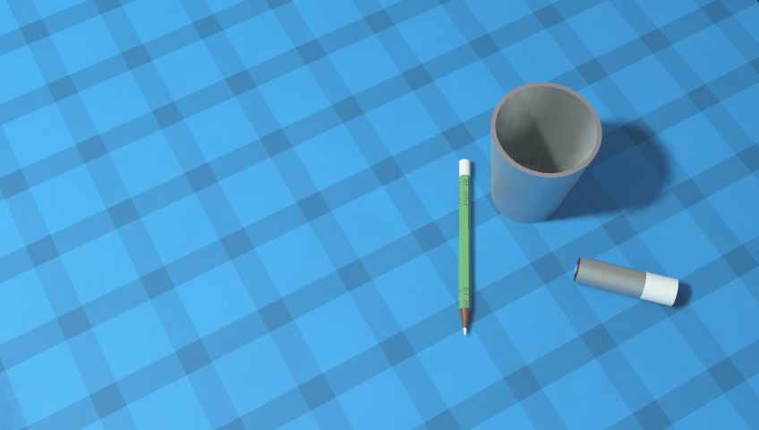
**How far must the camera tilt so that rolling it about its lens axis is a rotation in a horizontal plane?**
~26°

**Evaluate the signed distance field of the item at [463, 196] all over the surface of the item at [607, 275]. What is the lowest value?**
~3 in

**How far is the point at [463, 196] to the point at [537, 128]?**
~3 in

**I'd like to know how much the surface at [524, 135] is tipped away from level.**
~83°

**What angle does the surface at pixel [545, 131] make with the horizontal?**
~83°

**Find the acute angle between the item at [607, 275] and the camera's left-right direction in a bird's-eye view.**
~15°

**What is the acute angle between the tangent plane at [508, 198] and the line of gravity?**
~7°

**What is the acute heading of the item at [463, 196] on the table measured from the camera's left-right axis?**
~88°

